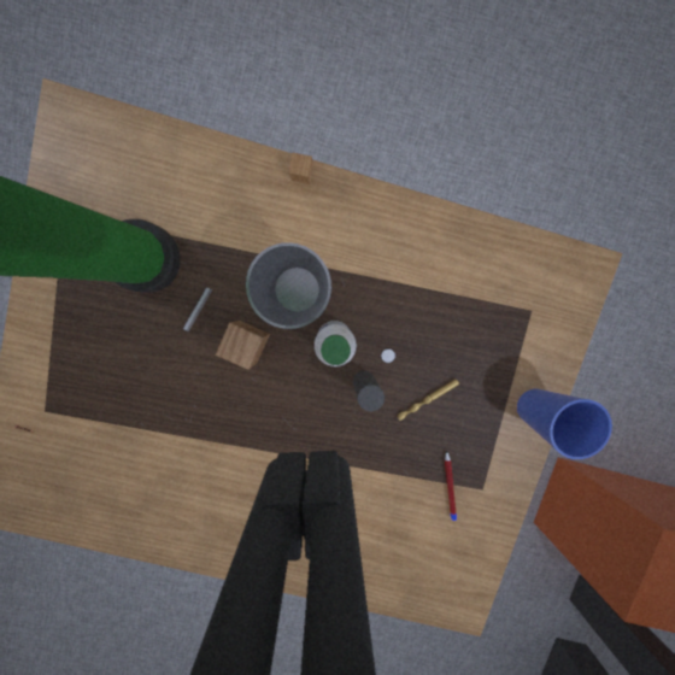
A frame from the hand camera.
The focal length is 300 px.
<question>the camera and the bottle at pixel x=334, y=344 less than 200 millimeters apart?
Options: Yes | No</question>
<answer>No</answer>
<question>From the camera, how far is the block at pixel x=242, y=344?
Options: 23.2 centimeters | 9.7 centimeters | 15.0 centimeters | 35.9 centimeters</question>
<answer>35.9 centimeters</answer>
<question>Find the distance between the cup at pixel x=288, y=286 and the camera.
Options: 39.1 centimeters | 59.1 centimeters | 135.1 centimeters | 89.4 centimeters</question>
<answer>39.1 centimeters</answer>
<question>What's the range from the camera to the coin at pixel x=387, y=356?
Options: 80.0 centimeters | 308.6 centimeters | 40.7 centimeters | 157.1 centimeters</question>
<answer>40.7 centimeters</answer>
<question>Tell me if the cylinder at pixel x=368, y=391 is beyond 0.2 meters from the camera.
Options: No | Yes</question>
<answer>Yes</answer>
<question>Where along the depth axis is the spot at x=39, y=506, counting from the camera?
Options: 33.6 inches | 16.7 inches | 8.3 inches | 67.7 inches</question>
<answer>16.7 inches</answer>
